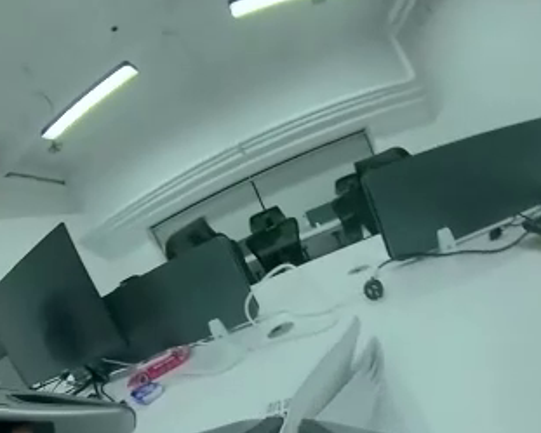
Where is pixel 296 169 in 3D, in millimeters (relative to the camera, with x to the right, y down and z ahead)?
(369, -683, 3867)

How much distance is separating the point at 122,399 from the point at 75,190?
426.1 centimetres

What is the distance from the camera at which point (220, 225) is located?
399.9cm

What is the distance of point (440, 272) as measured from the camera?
0.480 m

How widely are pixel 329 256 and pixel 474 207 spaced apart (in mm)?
666

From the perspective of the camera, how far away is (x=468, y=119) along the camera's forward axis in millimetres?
2602

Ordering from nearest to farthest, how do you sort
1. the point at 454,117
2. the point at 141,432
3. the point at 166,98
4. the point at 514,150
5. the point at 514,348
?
the point at 514,348 → the point at 141,432 → the point at 514,150 → the point at 454,117 → the point at 166,98

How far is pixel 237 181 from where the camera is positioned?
3916 millimetres

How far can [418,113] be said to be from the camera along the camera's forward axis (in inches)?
135.49

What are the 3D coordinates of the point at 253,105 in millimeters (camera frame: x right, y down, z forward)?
(-224, -1401, 3349)

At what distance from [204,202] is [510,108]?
390.0 centimetres

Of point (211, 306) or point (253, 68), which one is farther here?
point (253, 68)

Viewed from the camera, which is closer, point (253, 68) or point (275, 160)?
point (253, 68)

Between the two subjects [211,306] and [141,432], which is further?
[211,306]

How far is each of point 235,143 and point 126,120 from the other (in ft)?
5.408

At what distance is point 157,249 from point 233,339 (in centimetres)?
364.3

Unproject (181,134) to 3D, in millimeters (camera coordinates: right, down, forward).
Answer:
(-1142, -1088, 3451)

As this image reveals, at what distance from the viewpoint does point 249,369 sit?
416 mm

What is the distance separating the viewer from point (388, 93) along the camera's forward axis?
3146 mm

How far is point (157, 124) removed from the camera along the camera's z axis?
346.7cm

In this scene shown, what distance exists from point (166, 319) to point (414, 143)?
3.850 m

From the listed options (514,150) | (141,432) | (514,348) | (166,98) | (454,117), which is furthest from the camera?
(166,98)

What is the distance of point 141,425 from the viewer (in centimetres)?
35.1
